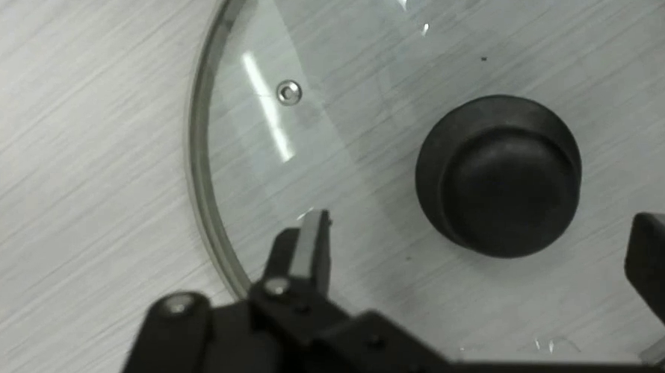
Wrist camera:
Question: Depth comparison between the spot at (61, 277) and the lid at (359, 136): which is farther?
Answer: spot at (61, 277)

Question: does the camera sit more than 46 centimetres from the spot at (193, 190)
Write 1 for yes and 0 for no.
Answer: 0

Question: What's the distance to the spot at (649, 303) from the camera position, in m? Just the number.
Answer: 0.145

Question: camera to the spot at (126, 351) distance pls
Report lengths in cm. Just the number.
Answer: 28.7

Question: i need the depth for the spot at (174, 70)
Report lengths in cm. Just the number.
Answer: 24.0

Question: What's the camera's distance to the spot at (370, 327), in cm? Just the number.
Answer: 9.6

